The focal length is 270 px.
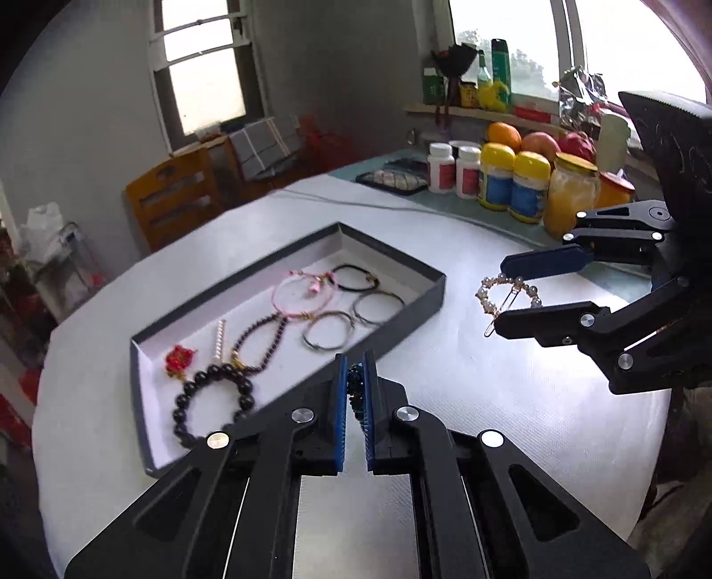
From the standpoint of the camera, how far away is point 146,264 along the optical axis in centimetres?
43.9

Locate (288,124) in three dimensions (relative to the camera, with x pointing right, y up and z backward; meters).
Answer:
(-0.297, 0.750, -1.014)

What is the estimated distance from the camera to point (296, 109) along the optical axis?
110.8 centimetres

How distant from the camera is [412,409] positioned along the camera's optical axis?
0.080 m

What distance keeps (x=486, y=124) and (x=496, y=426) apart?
900 mm

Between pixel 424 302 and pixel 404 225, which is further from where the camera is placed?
pixel 404 225

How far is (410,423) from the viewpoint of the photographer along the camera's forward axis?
7.3cm

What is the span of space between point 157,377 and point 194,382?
6.8cm

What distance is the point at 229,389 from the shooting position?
0.705 ft

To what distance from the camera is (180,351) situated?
228 mm

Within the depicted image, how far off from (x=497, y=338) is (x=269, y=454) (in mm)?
222

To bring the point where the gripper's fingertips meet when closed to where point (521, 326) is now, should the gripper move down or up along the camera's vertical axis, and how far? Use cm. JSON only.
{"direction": "up", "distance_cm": 1.9}

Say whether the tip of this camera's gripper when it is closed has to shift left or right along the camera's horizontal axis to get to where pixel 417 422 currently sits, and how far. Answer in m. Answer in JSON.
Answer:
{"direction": "right", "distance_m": 0.018}

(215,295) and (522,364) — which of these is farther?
(215,295)

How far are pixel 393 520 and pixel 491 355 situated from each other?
155 millimetres

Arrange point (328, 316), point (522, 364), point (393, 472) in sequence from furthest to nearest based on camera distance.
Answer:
1. point (328, 316)
2. point (522, 364)
3. point (393, 472)

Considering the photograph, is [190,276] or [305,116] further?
[305,116]

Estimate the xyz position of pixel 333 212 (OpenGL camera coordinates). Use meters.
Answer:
(-0.040, 0.141, -0.458)

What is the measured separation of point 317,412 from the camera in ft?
0.275

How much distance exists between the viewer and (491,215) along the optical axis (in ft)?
1.305

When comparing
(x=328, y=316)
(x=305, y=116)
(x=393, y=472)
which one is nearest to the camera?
(x=393, y=472)

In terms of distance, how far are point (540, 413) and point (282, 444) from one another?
19.7cm

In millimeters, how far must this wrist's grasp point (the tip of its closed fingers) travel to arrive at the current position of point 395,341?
103

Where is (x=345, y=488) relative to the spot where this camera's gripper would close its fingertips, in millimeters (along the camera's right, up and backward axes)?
(-7, -94, -19)

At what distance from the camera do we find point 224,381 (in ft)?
0.728

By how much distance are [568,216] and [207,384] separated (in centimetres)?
48.6

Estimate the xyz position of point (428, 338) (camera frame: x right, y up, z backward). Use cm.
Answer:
(6.5, -3.9, -23.8)
